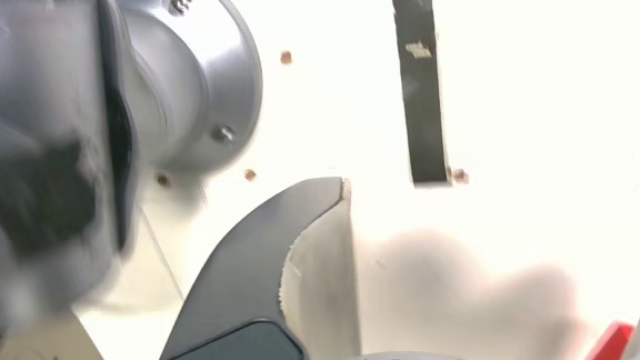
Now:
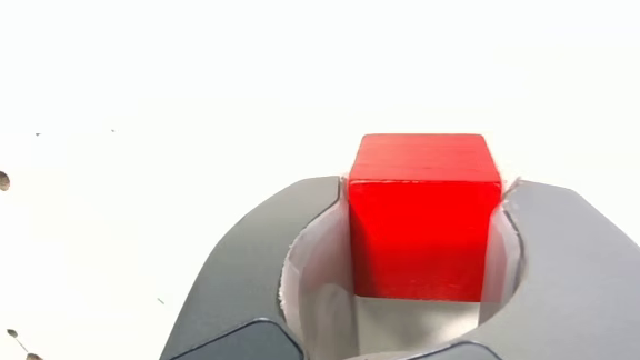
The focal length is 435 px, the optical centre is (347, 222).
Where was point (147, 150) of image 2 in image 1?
[448, 292]
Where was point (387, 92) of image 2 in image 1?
[616, 305]
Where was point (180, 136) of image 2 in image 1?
[476, 291]
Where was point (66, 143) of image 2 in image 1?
[393, 274]
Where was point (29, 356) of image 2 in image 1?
out of view
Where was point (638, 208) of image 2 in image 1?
out of view
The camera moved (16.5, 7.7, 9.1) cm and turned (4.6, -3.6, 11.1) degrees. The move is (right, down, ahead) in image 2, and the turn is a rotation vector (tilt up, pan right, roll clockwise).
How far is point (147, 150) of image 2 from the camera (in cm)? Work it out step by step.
Match in image 1: (448, 292)
Lens distortion: small
Without the rotation = (448, 292) rotated by (-4.6, 3.6, -11.1) degrees = (494, 305)
Disparity in x = 494 - 147 = 347 px
Pixels from centre = 494 - 347 = 147 px
Depth = (focal length · move right - pixels from centre · move ahead) / disparity = (435 · 16.5 - 147 · 9.1) / 347 = (7177.5 - 1337.7) / 347 = 5839.8 / 347 = 16.8 cm
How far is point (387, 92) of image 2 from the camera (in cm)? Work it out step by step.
Match in image 1: (616, 305)
Lens distortion: small
Without the rotation = (616, 305) rotated by (-4.6, 3.6, -11.1) degrees = (675, 286)
Disparity in x = 675 - 387 = 288 px
Pixels from centre = 675 - 347 = 328 px
Depth = (focal length · move right - pixels from centre · move ahead) / disparity = (435 · 16.5 - 328 · 9.1) / 288 = (7177.5 - 2984.8) / 288 = 4192.7 / 288 = 14.6 cm
